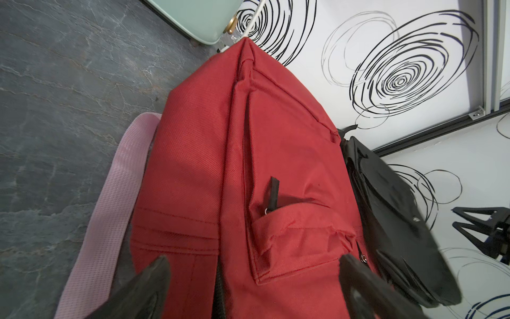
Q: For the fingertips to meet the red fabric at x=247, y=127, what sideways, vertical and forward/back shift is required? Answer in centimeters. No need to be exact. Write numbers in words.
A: one centimetre to the left / four centimetres up / eleven centimetres forward
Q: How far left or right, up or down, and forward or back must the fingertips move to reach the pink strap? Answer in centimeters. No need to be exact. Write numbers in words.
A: eleven centimetres to the left / four centimetres down / one centimetre forward
